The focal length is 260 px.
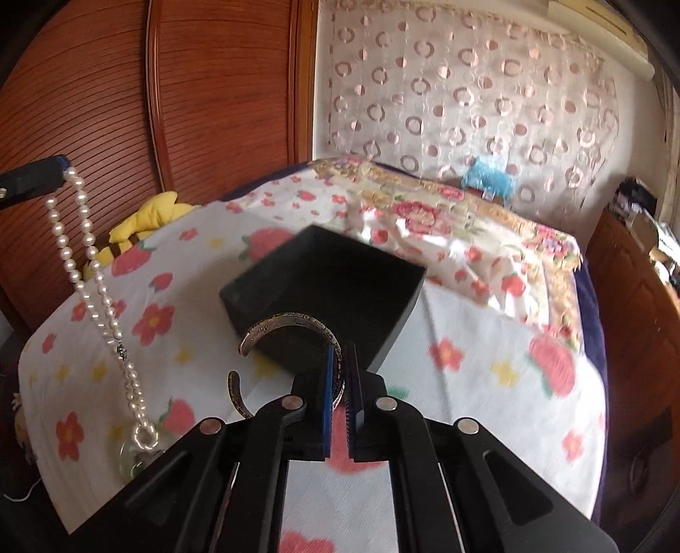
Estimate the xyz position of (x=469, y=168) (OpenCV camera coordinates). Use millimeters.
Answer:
(969, -881, 1624)

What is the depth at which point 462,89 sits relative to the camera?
1265 millimetres

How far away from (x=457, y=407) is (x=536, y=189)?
1953 mm

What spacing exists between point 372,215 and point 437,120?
1.253 meters

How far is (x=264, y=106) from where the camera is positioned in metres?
0.921

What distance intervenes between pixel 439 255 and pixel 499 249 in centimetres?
36.0

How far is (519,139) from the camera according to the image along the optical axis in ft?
4.184

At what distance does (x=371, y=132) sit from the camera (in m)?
1.815

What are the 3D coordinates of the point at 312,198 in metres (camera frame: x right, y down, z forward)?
(-0.101, -0.342, 0.969)

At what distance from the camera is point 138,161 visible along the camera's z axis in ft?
1.938

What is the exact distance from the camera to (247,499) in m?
0.041

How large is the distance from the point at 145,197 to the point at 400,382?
0.940 meters

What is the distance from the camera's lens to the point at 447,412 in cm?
18.1

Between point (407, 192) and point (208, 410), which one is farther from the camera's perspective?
point (407, 192)

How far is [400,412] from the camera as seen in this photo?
73 mm

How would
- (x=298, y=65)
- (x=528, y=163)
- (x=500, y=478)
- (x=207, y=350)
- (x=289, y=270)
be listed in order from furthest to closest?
1. (x=528, y=163)
2. (x=298, y=65)
3. (x=289, y=270)
4. (x=207, y=350)
5. (x=500, y=478)

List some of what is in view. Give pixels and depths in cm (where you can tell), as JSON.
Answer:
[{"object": "open black box", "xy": [331, 280], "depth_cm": 27.7}, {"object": "silver cuff bracelet", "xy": [280, 323]}]

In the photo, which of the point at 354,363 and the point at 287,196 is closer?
the point at 354,363
